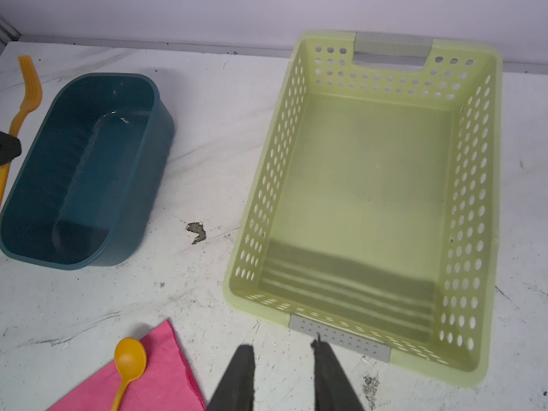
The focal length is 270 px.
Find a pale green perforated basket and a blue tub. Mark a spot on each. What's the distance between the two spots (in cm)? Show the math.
Pale green perforated basket: pixel (368, 238), depth ≈ 30.7 cm
Blue tub: pixel (76, 210), depth ≈ 38.2 cm
Difference in the image plane ≈ 39.2 cm
Depth difference = 38.2 - 30.7 = 7.5 cm
Straight-line distance = √(difference in the image plane² + depth difference²) = √(39.2² + 7.5²) = 39.9 cm
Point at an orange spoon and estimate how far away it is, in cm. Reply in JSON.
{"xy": [129, 349], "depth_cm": 29.9}
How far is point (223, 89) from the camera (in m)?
0.411
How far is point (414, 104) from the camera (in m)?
0.347
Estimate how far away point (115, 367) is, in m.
0.308
